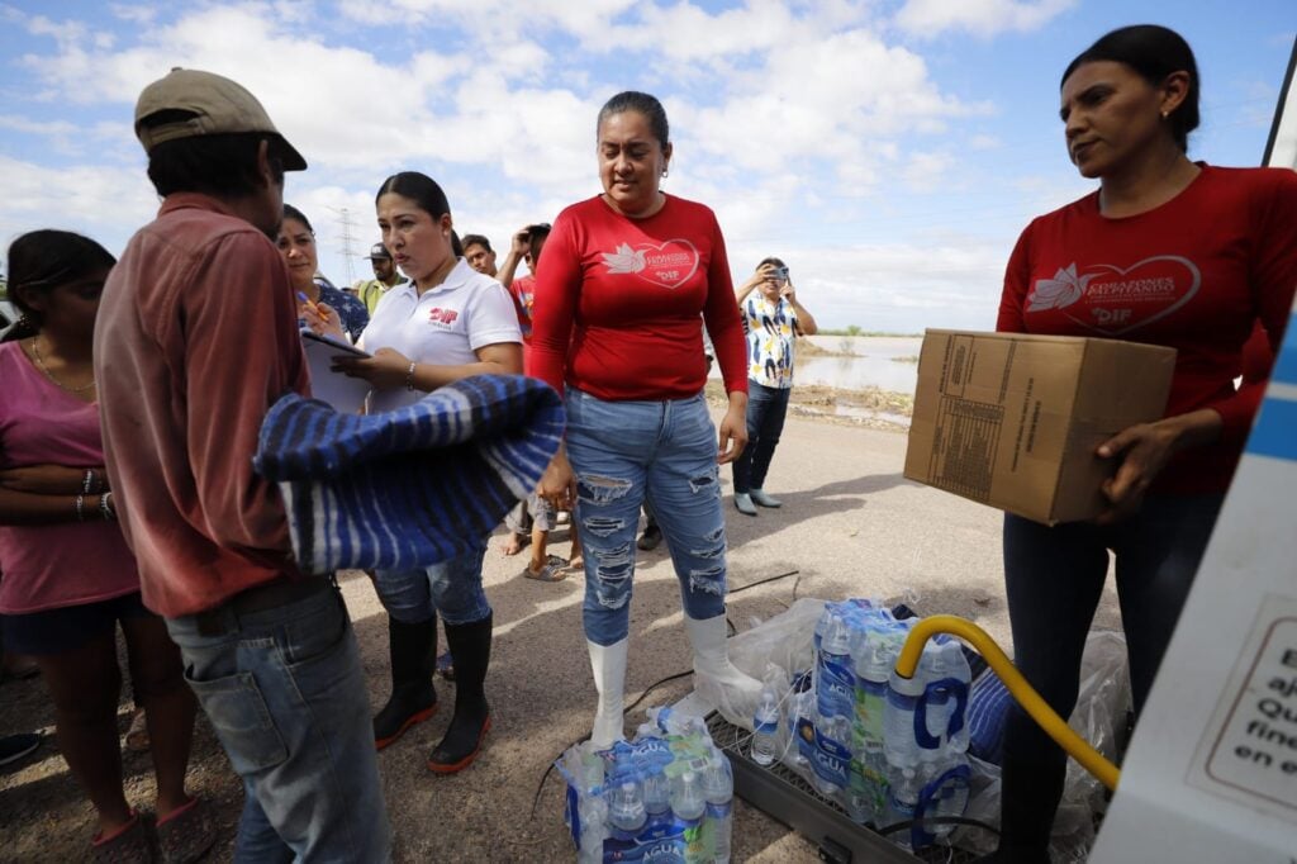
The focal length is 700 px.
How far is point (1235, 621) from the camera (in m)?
0.768
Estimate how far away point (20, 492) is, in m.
1.560
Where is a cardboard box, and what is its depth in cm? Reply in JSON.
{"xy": [1030, 416], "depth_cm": 122.5}
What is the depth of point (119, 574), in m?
1.647
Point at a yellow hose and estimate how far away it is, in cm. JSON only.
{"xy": [1013, 688], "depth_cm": 128.9}
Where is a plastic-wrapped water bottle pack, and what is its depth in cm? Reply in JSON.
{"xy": [651, 796], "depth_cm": 157.7}
